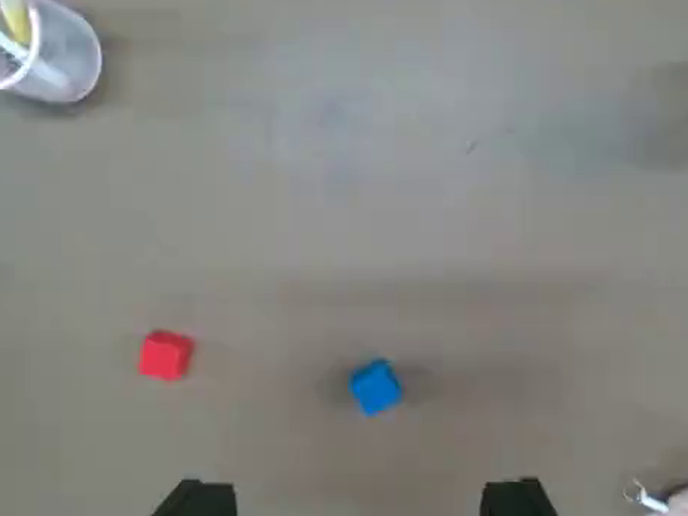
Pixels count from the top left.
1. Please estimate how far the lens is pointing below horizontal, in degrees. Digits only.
81
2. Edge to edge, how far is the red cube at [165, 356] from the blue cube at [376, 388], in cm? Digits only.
15.2
